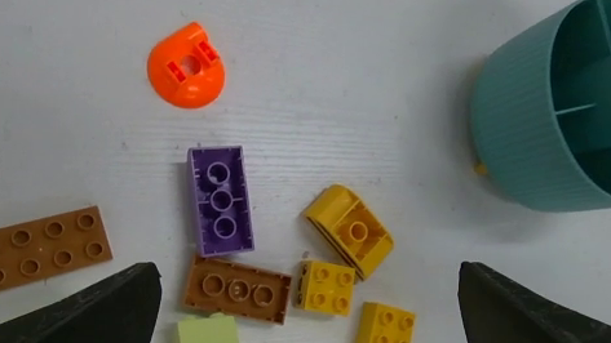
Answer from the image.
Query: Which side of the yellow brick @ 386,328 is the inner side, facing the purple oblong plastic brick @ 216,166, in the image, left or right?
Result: Left.
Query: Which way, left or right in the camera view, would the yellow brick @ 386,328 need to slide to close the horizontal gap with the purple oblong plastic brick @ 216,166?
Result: Left.
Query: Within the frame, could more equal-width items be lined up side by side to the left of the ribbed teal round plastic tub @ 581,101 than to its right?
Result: Yes.
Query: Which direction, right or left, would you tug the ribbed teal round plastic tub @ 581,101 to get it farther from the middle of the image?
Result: Right.
